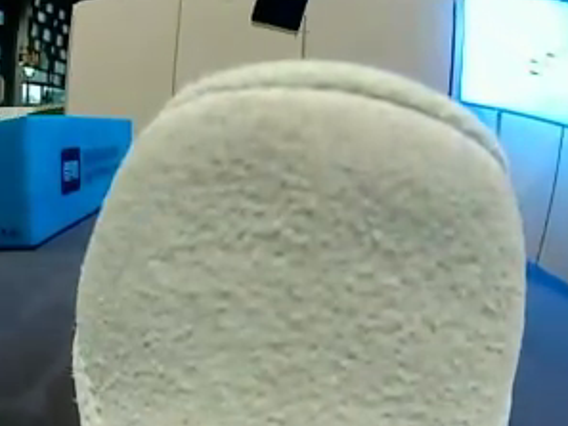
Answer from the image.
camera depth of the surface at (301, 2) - 16 cm
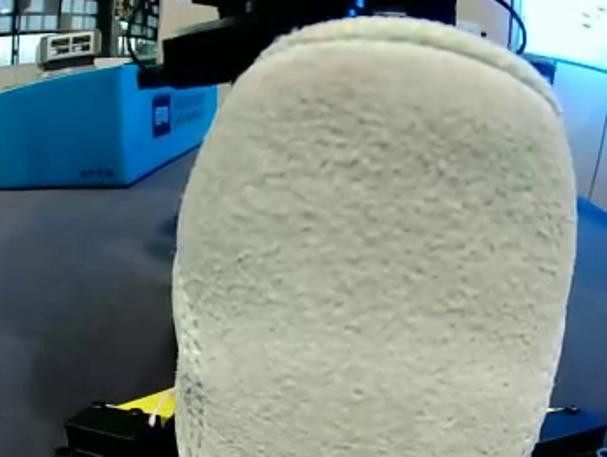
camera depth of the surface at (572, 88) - 174 cm
